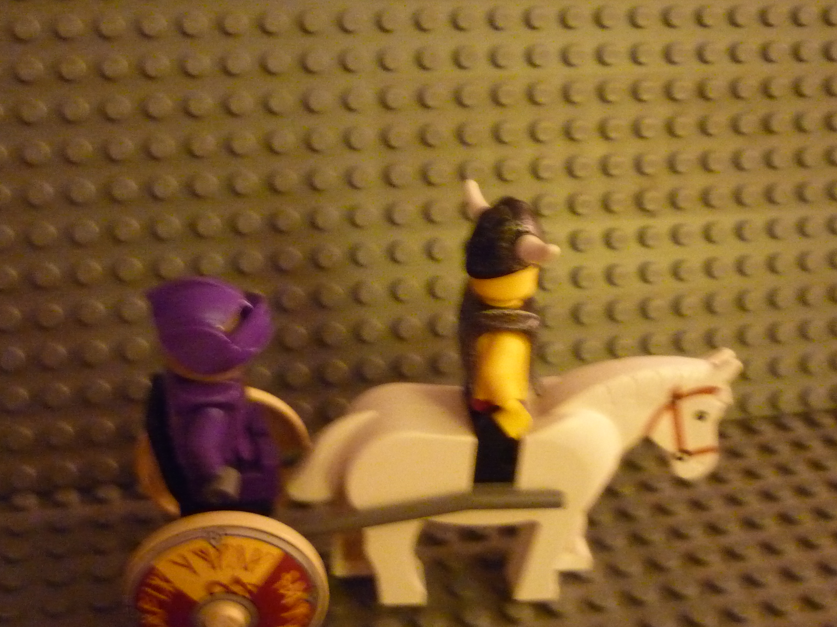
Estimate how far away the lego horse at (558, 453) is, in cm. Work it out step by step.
Endpoints: (287, 494), (717, 446)
Real span ≈ 7.7 cm
Span in the image = sqrt((717 - 287)^2 + (494 - 446)^2) = 433 px
Focal length ≈ 1100 px
Depth = focal length * real span / span in the image = 1100 * 7.7 / 433 = 19.6 cm
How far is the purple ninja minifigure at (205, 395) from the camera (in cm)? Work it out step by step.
Endpoints: (200, 276), (216, 510)
Real span ≈ 3.9 cm
Span in the image = sqrt((216 - 200)^2 + (510 - 276)^2) = 235 px
Depth = focal length * real span / span in the image = 1100 * 3.9 / 235 = 18.3 cm
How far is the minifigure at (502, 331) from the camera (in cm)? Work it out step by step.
Endpoints: (511, 196), (500, 483)
Real span ≈ 4.8 cm
Span in the image = sqrt((511 - 500)^2 + (483 - 196)^2) = 287 px
Depth = focal length * real span / span in the image = 1100 * 4.8 / 287 = 18.4 cm
